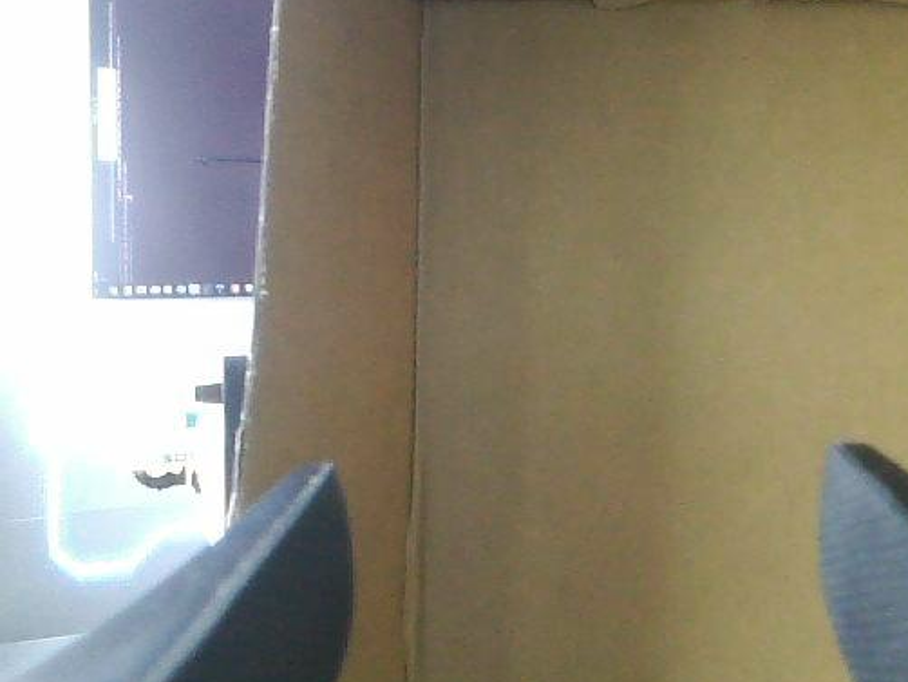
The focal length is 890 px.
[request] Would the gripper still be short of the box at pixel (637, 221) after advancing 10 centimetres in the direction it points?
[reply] yes
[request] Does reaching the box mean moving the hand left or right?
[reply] right
